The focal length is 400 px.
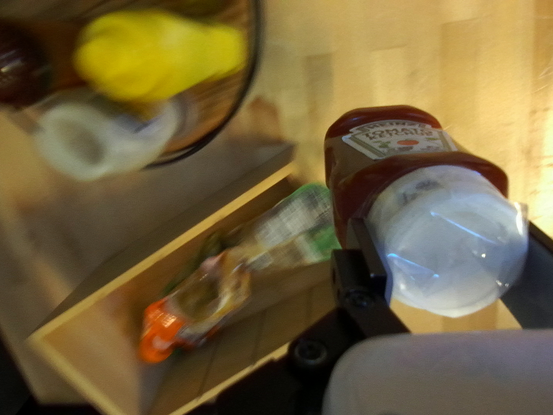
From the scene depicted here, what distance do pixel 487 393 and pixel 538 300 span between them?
8.2 cm

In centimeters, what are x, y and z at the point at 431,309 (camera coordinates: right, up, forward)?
(5.7, -3.8, 14.8)

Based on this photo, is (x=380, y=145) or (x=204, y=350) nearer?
(x=380, y=145)

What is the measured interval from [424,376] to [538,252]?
0.09 m

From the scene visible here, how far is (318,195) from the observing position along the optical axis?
31.8 cm

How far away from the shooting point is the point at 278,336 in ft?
1.26

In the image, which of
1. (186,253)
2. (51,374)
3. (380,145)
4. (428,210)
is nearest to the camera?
(428,210)

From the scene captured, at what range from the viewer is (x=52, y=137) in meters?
0.23

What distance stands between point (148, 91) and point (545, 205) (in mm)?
359

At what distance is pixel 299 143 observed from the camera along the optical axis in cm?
37.6

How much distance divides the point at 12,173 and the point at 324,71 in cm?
33.8

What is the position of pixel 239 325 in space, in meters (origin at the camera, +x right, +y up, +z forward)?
(-0.041, -0.132, 0.448)

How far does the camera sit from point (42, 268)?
1.559 feet

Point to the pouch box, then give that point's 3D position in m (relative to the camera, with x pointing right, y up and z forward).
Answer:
[166,248], at (-0.090, -0.034, 0.331)

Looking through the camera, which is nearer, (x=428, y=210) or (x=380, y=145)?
(x=428, y=210)

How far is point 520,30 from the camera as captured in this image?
12.48 inches

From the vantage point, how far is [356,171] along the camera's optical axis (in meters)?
0.17

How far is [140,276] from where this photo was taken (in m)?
0.45
